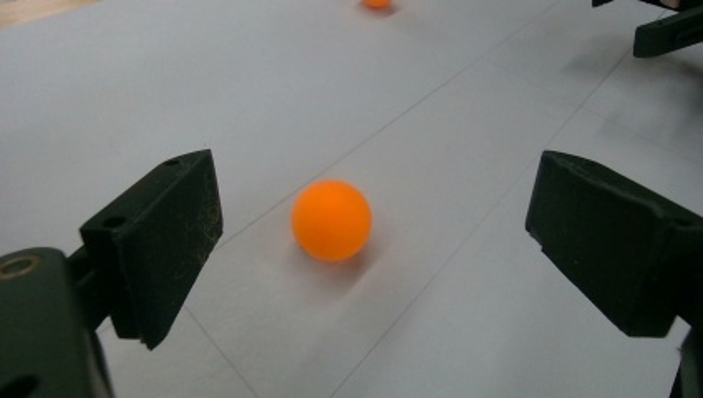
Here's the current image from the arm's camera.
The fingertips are 0.088 m off the table.
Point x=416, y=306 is 0.000 m above the table.
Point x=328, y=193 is 0.037 m above the table.
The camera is 0.170 m above the table.
